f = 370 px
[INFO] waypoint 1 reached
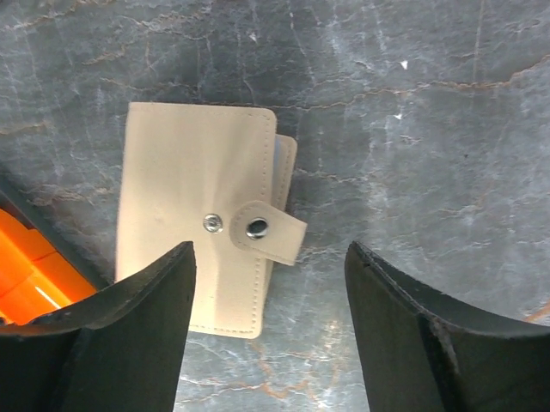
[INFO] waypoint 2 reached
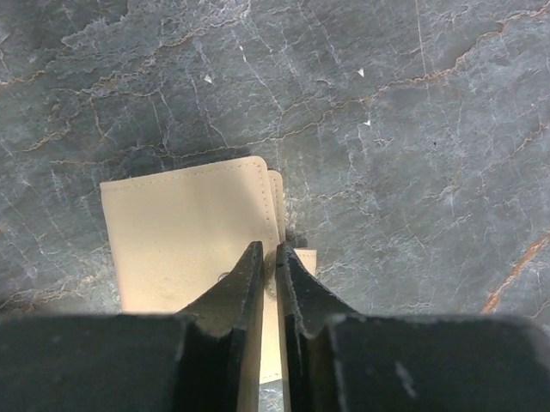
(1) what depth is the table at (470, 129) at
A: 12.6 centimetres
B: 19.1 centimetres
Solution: B
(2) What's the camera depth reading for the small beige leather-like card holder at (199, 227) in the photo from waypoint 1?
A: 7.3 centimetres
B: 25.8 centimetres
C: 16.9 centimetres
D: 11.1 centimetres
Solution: C
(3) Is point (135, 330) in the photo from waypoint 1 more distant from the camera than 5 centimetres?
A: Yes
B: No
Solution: A
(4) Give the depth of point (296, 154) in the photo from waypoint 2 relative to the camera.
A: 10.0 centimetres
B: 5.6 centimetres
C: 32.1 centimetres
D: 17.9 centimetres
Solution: D
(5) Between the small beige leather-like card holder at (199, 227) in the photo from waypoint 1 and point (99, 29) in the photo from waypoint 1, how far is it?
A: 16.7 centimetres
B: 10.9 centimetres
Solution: B
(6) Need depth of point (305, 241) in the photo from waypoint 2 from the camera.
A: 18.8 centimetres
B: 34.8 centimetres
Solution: A
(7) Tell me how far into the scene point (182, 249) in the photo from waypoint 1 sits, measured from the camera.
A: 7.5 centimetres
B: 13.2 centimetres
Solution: B
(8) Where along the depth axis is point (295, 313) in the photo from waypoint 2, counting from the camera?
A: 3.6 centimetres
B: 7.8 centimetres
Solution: B
